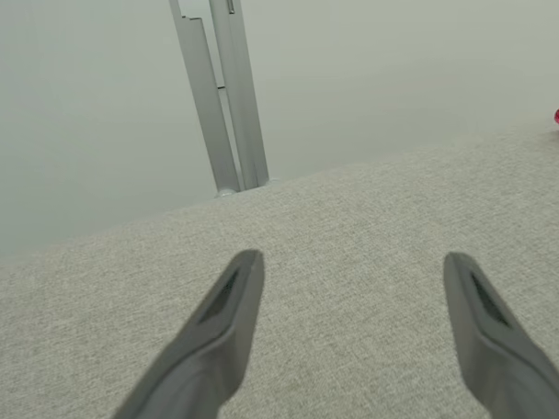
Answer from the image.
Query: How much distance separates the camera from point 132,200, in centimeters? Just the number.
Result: 64.6
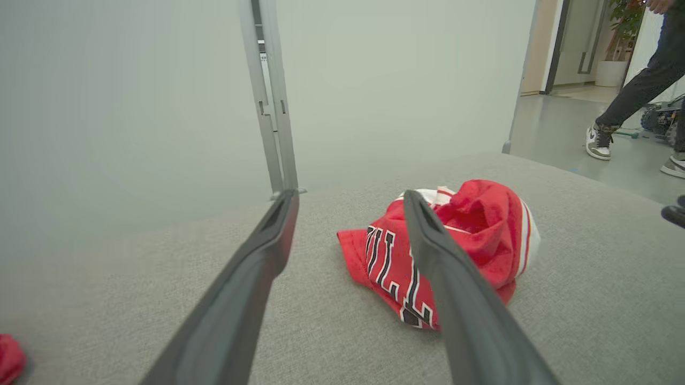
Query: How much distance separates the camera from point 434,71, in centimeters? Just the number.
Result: 84.9
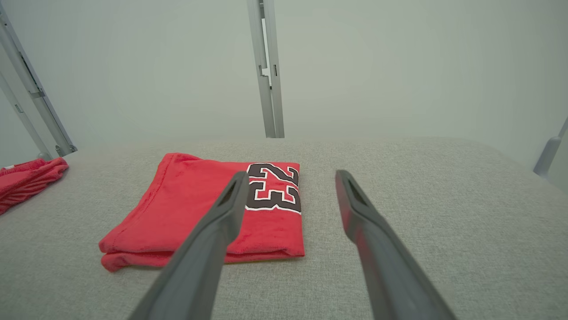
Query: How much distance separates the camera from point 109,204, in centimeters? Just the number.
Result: 33.2
